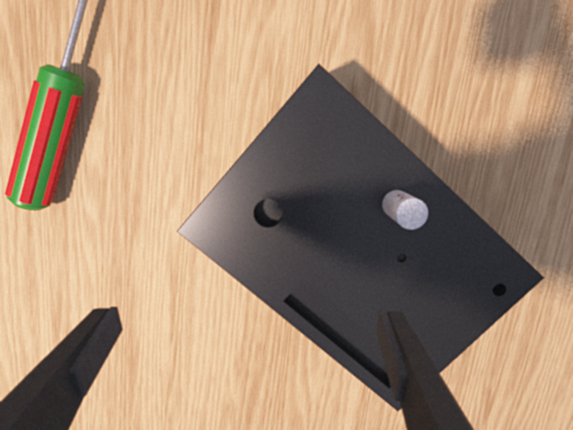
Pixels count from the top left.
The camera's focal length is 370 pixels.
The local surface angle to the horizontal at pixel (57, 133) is 53°.
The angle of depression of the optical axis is 78°.
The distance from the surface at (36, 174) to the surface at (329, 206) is 15.6cm.
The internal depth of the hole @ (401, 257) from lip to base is 0.3cm.
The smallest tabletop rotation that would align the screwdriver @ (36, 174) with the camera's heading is 20°.
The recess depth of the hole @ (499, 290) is 0.7cm.
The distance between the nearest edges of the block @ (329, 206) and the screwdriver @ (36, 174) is 7.9cm.
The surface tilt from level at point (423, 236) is 0°.
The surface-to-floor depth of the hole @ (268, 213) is 0.9cm.
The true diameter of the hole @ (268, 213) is 1.4cm.
